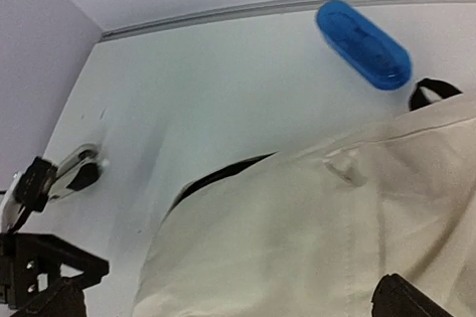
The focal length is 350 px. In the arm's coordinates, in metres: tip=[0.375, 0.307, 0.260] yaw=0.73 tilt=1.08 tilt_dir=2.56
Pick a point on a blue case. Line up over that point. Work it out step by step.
Blue case: pixel (370, 50)
Where the gripper would land: (352, 304)
Gap right in the image ≈ 0.073 m
Gap up in the image ≈ 0.272 m
Image right, in the arm's axes = (cos(yaw), sin(yaw)) = (cos(0.73), sin(0.73)) = (0.745, 0.667)
Image up, in the arm's axes = (-sin(yaw), cos(yaw)) = (-0.667, 0.745)
Move = gap right × image right + gap up × image up = 0.073 × (0.745, 0.667) + 0.272 × (-0.667, 0.745) = (-0.127, 0.251) m
New position = tip + move = (0.375, 0.307) + (-0.127, 0.251) = (0.248, 0.558) m
Distance to move = √((-0.127)² + 0.251²) = 0.281 m
Lined up to begin with (within 0.02 m)? 0.281 ≥ 0.02, so no
